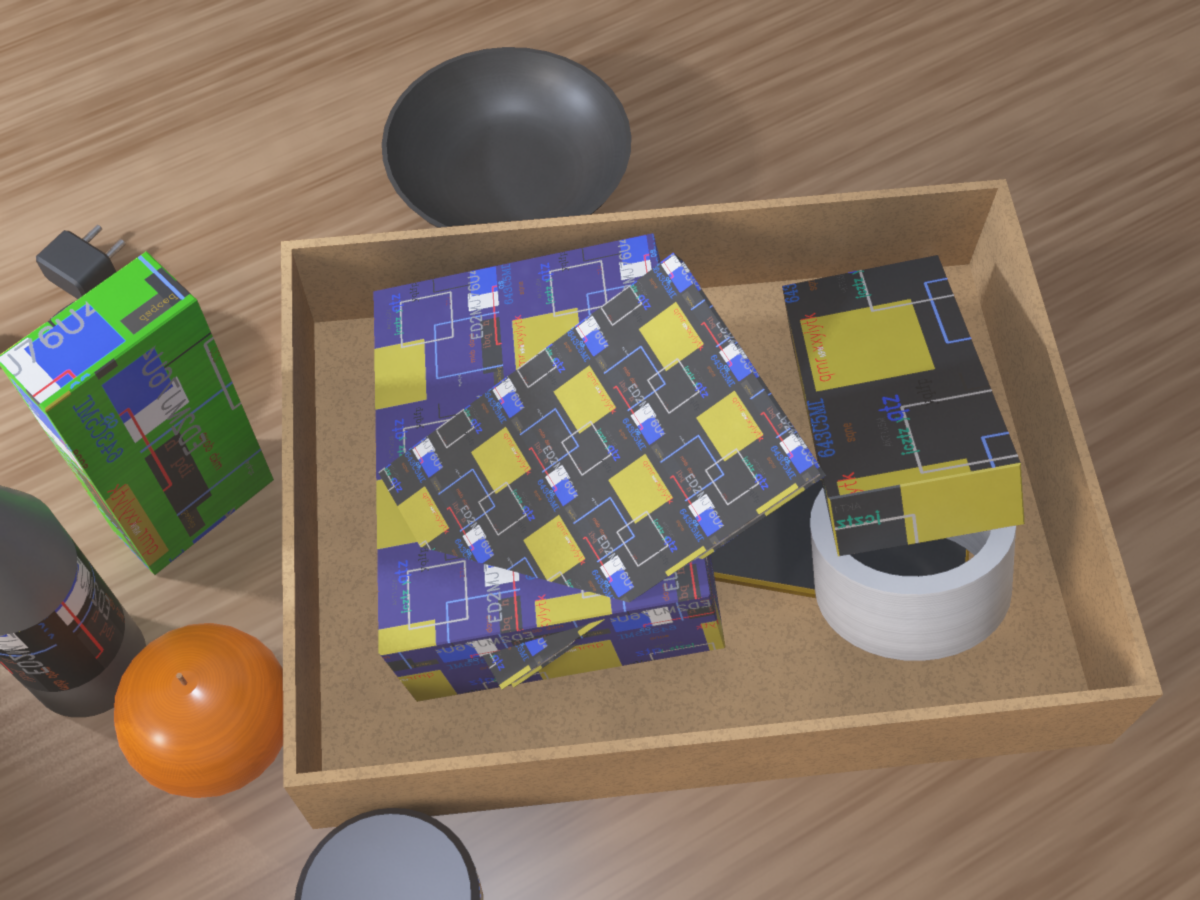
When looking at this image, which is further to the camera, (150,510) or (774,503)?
(150,510)

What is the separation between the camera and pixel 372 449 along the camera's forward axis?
808 millimetres

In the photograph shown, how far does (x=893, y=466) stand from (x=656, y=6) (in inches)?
17.16

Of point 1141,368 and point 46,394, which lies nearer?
point 46,394

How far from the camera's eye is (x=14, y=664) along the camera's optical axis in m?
0.67

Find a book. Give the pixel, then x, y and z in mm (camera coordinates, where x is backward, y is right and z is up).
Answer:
(607,456), at (-669, 3, -3)

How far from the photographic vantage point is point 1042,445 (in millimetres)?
774

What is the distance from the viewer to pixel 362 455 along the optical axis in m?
0.81

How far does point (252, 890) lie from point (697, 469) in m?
0.29

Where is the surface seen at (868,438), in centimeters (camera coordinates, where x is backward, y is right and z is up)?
(-69.6, 12.8, 0.5)

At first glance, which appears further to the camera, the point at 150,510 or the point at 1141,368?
the point at 1141,368

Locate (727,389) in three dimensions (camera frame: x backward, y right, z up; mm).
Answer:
(-652, 57, 27)

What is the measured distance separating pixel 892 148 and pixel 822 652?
0.34 m

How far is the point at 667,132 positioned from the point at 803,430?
229 mm

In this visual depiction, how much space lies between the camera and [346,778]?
2.120 ft

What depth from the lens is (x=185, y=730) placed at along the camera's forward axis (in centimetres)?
66.0

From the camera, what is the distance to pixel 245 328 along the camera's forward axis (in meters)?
0.85

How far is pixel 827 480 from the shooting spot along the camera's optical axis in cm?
67.8
